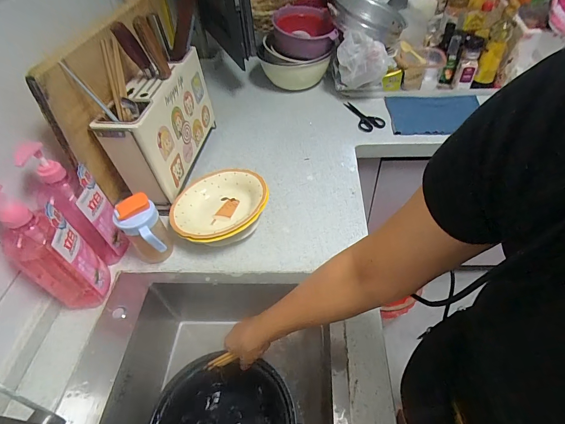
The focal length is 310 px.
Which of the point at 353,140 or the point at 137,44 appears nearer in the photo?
the point at 137,44

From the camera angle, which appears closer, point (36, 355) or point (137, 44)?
point (36, 355)

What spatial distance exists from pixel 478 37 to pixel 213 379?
1.230 meters

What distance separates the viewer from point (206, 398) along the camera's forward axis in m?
0.614

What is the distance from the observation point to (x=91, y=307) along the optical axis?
596 mm

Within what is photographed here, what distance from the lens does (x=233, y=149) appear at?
3.001 feet

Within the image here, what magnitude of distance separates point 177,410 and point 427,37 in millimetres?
1291

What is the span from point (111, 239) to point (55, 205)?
0.119m

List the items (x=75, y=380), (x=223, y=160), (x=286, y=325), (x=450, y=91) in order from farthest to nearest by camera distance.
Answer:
(x=450, y=91) > (x=223, y=160) > (x=75, y=380) > (x=286, y=325)

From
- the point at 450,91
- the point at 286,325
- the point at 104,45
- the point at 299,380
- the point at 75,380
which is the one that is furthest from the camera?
the point at 450,91

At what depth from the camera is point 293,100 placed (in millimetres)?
1103

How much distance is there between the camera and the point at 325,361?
510 millimetres

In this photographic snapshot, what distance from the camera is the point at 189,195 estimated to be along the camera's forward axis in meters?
0.721

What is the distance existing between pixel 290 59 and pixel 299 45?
4.7 cm

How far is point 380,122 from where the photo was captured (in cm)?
93.2

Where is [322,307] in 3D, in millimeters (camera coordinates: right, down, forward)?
(52, 125, 406)

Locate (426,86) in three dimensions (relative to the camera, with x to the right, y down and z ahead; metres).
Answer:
(0.473, -0.409, 1.025)

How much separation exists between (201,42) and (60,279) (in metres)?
1.004

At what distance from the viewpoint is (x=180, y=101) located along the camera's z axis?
2.336ft

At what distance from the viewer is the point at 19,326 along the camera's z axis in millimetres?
531

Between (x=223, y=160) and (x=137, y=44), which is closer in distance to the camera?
(x=137, y=44)

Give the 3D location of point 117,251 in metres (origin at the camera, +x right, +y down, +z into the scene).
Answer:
(-0.338, 0.081, 0.657)

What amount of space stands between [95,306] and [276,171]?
494 millimetres
